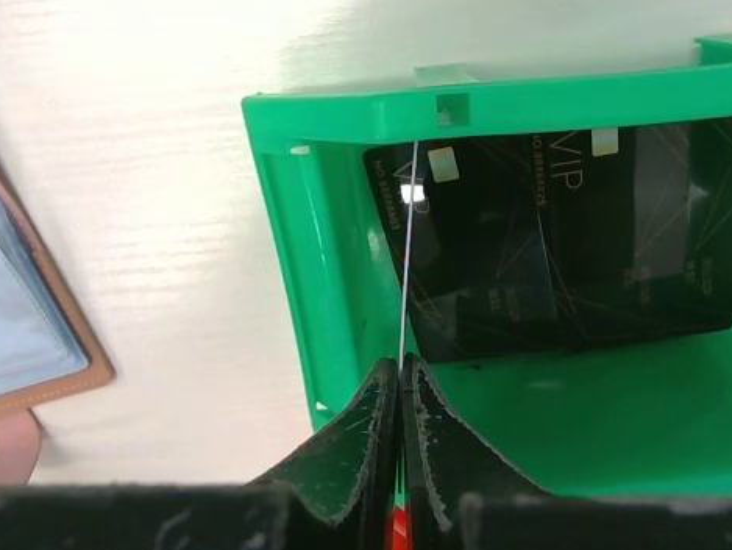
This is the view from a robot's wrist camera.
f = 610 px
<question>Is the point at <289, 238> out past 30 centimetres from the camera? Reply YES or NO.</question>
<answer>NO</answer>
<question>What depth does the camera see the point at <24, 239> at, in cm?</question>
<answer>22.7</answer>
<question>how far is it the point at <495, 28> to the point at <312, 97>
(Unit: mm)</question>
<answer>78</answer>
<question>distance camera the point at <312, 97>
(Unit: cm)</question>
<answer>14.8</answer>
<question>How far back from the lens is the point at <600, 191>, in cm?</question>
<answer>19.8</answer>
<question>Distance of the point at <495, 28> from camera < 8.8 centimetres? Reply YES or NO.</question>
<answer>NO</answer>
